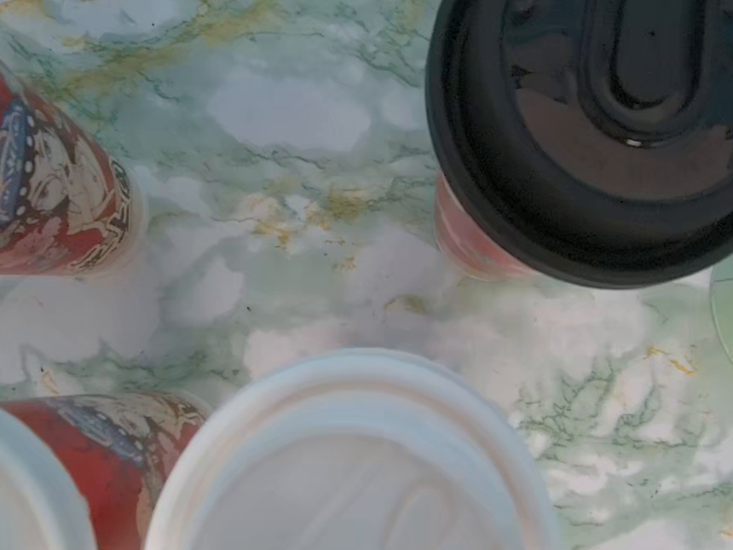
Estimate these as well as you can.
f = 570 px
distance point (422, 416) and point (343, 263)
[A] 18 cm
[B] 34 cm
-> [A]
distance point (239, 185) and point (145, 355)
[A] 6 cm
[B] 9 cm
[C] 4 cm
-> [B]
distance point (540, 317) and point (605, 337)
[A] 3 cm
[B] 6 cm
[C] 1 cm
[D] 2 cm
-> [A]
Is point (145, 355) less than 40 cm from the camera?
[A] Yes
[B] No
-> [A]
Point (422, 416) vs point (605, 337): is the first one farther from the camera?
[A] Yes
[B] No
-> [B]
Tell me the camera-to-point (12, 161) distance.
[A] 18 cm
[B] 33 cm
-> [A]
